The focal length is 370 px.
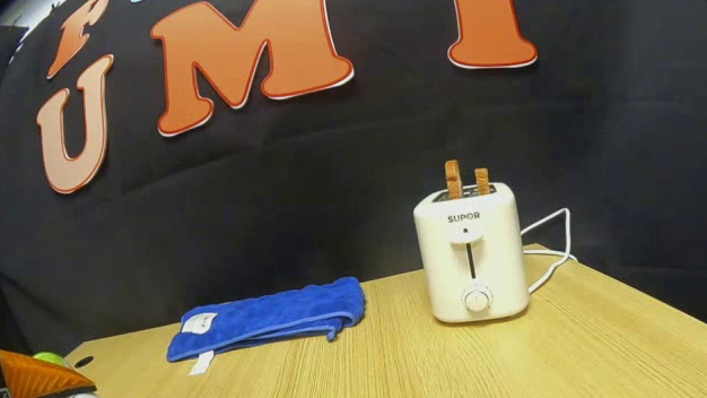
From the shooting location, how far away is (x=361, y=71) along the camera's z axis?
60.2 centimetres

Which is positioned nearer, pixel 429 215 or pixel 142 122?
pixel 429 215

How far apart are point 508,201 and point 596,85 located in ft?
1.400

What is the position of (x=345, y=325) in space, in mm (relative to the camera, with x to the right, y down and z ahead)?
(-16, 199, 486)

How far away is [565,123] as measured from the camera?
0.589 metres

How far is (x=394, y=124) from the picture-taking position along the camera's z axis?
616mm

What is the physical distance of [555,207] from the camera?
622mm

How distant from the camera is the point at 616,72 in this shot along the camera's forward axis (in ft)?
1.713

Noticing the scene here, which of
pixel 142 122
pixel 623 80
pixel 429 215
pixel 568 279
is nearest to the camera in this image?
pixel 429 215

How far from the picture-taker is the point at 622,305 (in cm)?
31.6

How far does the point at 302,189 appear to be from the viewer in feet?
2.103

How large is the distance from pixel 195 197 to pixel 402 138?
393 millimetres

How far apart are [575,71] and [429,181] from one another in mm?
377

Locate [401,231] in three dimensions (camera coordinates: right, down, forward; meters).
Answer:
(0.086, 0.065, 0.647)

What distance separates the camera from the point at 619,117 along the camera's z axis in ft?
1.746

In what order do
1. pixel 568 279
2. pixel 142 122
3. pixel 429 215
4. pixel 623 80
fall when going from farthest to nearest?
pixel 142 122, pixel 623 80, pixel 568 279, pixel 429 215

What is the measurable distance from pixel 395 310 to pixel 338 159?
302mm

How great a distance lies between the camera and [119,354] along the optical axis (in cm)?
57.6

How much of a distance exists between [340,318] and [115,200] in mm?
551

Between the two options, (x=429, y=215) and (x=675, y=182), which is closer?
(x=429, y=215)

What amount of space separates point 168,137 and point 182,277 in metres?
0.313

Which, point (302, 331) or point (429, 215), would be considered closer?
point (429, 215)

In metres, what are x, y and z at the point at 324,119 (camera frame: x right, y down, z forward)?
(-0.053, -0.157, 0.619)
